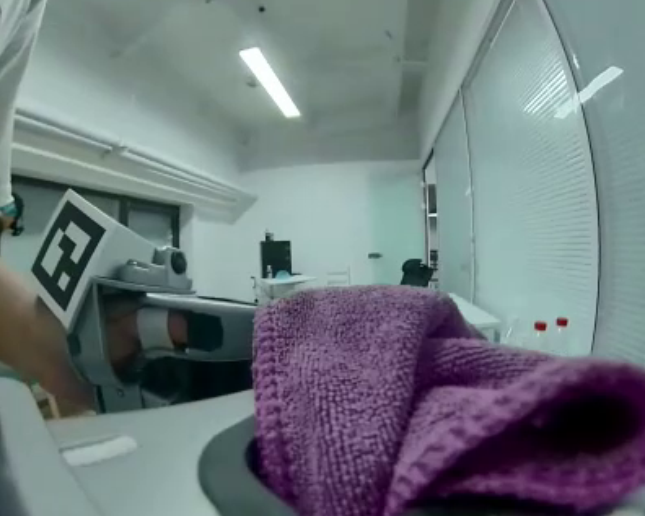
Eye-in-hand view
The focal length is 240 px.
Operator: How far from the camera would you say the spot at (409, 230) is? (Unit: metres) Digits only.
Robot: 3.65
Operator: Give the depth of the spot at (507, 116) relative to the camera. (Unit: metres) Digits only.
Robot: 0.96
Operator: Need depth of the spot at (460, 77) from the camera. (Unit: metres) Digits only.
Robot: 1.46
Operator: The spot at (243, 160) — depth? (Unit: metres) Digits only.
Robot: 4.30
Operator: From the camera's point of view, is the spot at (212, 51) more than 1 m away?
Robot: yes
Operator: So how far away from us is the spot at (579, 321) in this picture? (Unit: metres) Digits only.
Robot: 0.55
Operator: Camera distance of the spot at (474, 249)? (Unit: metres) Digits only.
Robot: 1.59
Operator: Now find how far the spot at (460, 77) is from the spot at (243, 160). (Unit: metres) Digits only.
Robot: 3.79
